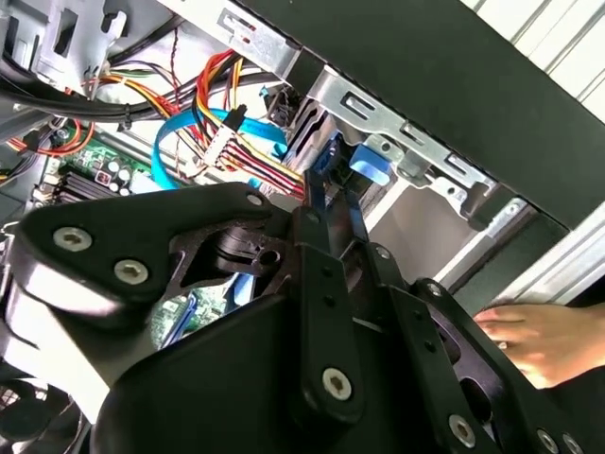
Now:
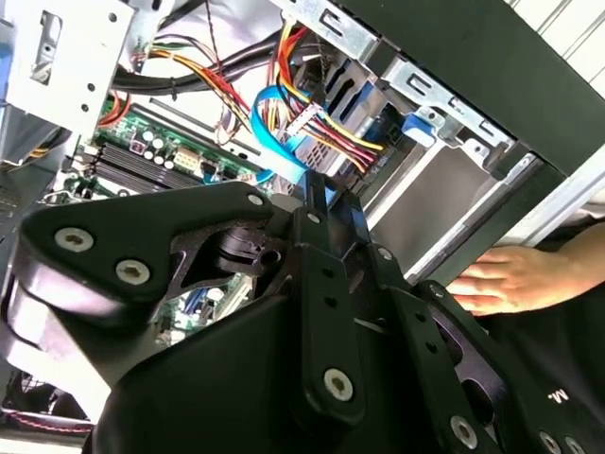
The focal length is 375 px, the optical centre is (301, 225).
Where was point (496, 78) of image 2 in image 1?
[458, 98]
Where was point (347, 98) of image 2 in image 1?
[306, 129]
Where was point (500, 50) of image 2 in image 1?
[459, 63]
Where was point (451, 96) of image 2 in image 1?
[402, 122]
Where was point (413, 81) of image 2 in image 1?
[350, 102]
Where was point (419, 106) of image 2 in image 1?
[366, 134]
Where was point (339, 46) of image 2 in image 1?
[248, 55]
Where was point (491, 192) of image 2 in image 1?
[471, 246]
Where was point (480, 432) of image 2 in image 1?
on the gripper
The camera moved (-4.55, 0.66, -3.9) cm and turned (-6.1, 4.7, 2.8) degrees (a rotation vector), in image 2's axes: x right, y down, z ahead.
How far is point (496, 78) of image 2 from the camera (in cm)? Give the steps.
Same point in image 1: (458, 98)
Lens distortion: small
Corrected for the turn = (458, 98) rotated by (6.1, -4.7, -2.8) degrees = (422, 49)
Parallax in x = 422 - 496 = -74 px
Pixels from centre = 422 - 301 = 121 px
Depth = (focal length * move right - pixels from centre * move ahead) / parallax = (375 * (-4.55) - 121 * (-3.9)) / (-74) = (-1706.25 - (-471.9)) / (-74) = -1234.35 / (-74) = 16.7 cm
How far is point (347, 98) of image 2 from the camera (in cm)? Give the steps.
Same point in image 1: (306, 129)
Lens distortion: small
Corrected for the turn = (306, 129) rotated by (6.1, -4.7, -2.8) degrees = (269, 85)
Parallax in x = 269 - 347 = -78 px
Pixels from centre = 269 - 301 = -32 px
Depth = (focal length * move right - pixels from centre * move ahead) / parallax = (375 * (-4.55) - (-32) * (-3.9)) / (-78) = (-1706.25 - 124.8) / (-78) = -1831.05 / (-78) = 23.5 cm
